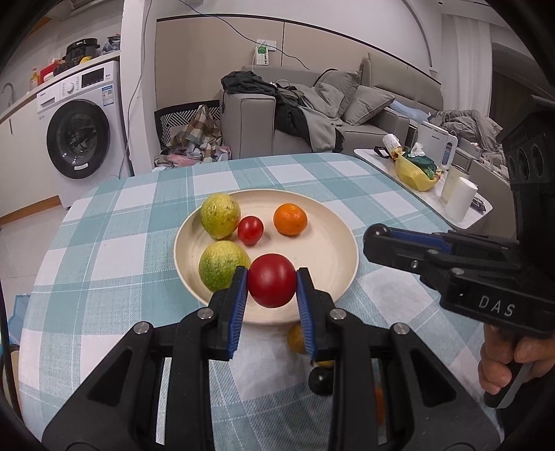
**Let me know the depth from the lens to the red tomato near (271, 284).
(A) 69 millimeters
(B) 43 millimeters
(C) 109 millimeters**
C

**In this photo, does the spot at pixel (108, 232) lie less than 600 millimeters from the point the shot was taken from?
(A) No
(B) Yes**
B

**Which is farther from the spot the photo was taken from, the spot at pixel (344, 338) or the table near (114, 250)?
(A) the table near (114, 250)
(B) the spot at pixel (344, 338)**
A

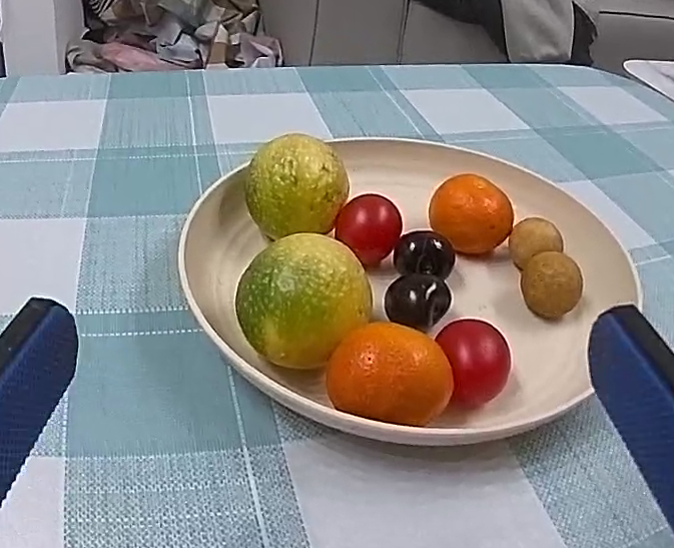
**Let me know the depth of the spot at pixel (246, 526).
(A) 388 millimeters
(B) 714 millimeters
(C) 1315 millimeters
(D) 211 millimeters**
D

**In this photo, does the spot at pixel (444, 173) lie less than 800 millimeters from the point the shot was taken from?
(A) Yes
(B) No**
A

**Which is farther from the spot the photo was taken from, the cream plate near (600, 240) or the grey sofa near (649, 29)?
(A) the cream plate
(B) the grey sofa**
B

